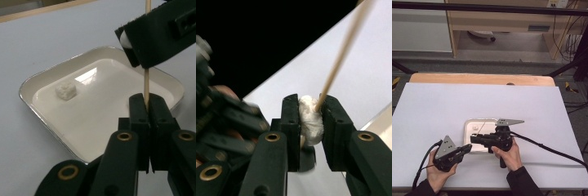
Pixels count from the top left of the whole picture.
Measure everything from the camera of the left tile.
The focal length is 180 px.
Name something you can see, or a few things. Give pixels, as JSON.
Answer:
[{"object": "thin wooden skewer", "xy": [146, 83]}]

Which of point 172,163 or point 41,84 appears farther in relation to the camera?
point 41,84

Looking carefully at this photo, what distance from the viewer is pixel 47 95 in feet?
0.742

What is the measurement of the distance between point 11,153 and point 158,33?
0.165 meters

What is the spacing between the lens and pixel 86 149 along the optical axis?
171 mm

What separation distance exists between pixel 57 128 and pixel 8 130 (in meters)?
0.049

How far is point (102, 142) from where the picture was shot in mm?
175

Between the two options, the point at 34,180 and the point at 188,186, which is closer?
the point at 188,186

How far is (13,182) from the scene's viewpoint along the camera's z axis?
15.7 cm

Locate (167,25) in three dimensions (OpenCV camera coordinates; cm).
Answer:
(3.2, -3.4, 7.9)

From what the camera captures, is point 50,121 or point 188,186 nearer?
point 188,186

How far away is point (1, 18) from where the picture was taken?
43.5 cm

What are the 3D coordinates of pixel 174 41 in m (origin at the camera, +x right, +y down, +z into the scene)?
(0.037, -0.027, 0.081)

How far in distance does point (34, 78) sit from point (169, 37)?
183 millimetres

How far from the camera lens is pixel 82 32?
35.4 cm

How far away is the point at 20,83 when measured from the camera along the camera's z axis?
0.815ft

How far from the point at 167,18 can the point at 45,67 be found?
0.726 feet

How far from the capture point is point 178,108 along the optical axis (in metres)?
0.201
